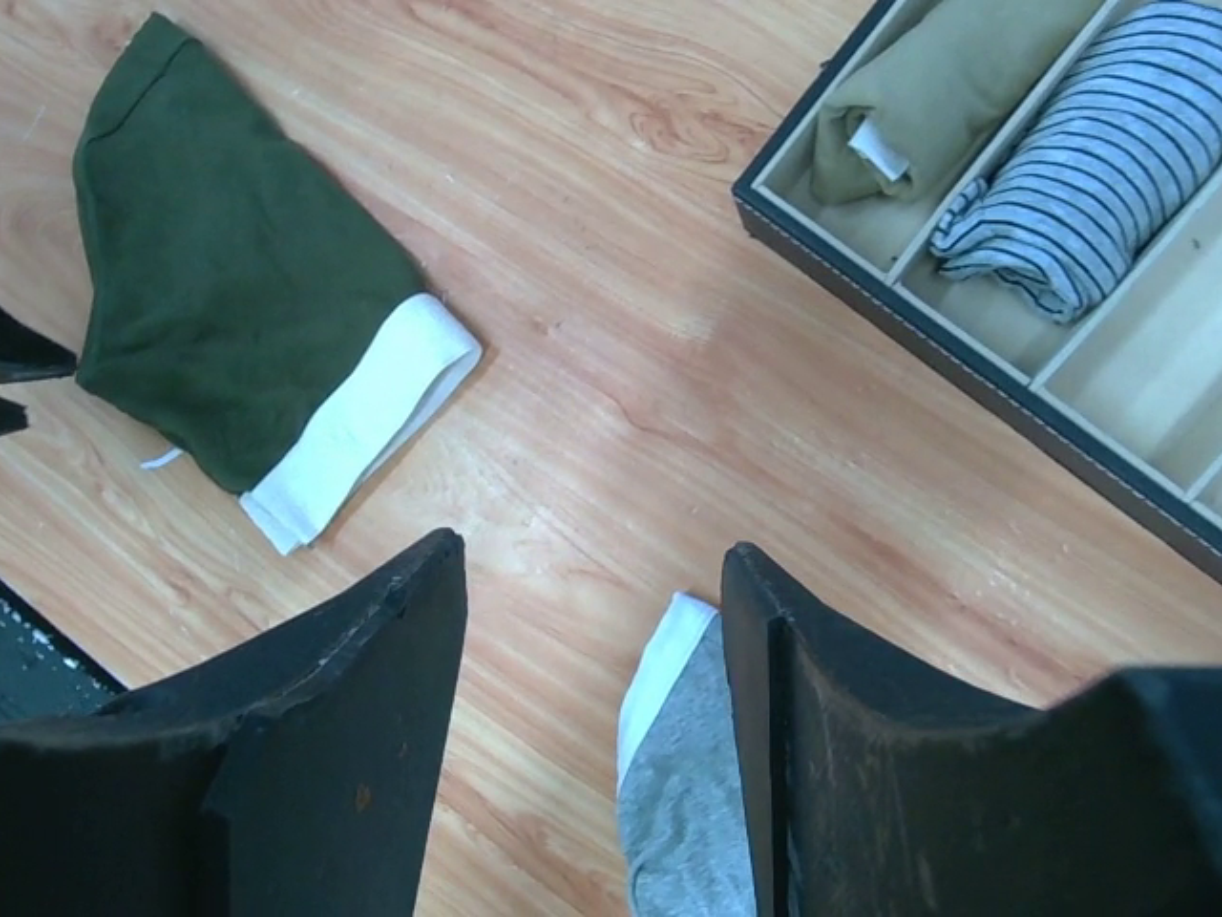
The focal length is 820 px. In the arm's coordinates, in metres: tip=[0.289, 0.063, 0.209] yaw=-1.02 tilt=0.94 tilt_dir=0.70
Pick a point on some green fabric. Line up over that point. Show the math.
Green fabric: at (252, 276)
Going straight down, the gripper lands at: (708, 520)
Error right in the image ≈ -0.210 m
Error up in the image ≈ 0.113 m
Image right, in the arm's axes = (cos(yaw), sin(yaw)) = (cos(-1.02), sin(-1.02)) = (0.523, -0.852)
Image up, in the arm's axes = (-sin(yaw), cos(yaw)) = (0.852, 0.523)
Move = error right * image right + error up * image up = -0.210 * (0.523, -0.852) + 0.113 * (0.852, 0.523) = (-0.014, 0.238) m
New position = tip + move = (0.289, 0.063) + (-0.014, 0.238) = (0.275, 0.301) m
Distance to move = sqrt((-0.014)^2 + 0.238^2) = 0.238 m
Lined up to begin with (within 0.02 m)? 0.238 >= 0.02, so no
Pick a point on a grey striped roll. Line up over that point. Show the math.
Grey striped roll: at (1169, 85)
Going straight down, the gripper lands at: (708, 520)
Error right in the image ≈ 0.153 m
Error up in the image ≈ 0.138 m
Image right, in the arm's axes = (cos(yaw), sin(yaw)) = (cos(-1.02), sin(-1.02)) = (0.523, -0.852)
Image up, in the arm's axes = (-sin(yaw), cos(yaw)) = (0.852, 0.523)
Move = error right * image right + error up * image up = 0.153 * (0.523, -0.852) + 0.138 * (0.852, 0.523) = (0.198, -0.058) m
New position = tip + move = (0.289, 0.063) + (0.198, -0.058) = (0.487, 0.005) m
Distance to move = sqrt(0.198^2 + (-0.058)^2) = 0.206 m
Lined up to begin with (within 0.02 m)? 0.206 >= 0.02, so no
